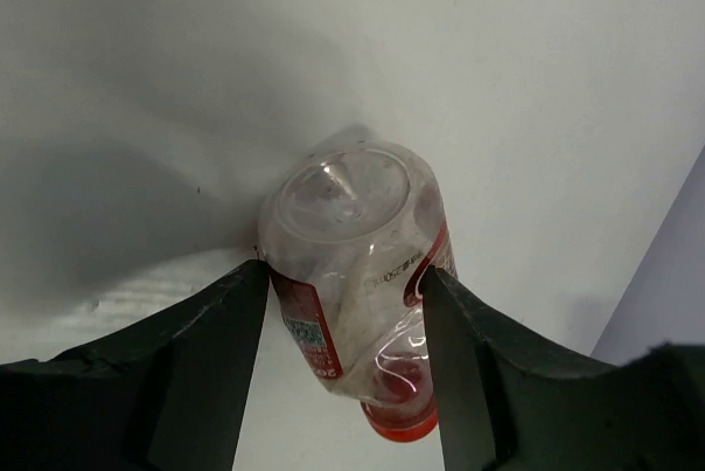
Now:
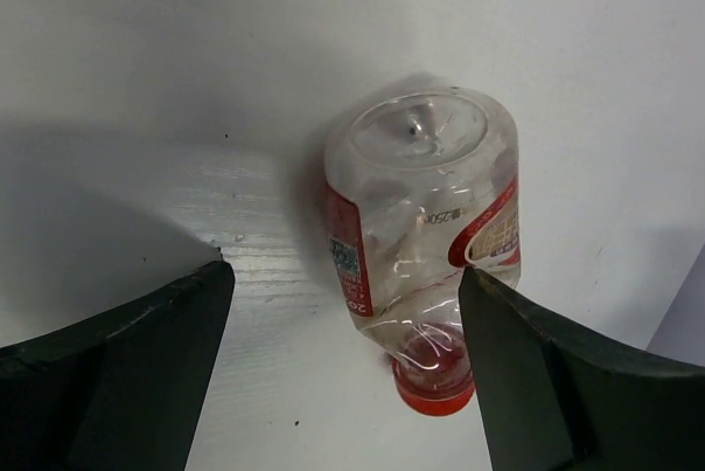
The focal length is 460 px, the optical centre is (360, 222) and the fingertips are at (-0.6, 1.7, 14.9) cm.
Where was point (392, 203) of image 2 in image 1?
[341, 271]
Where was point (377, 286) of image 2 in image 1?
[344, 348]
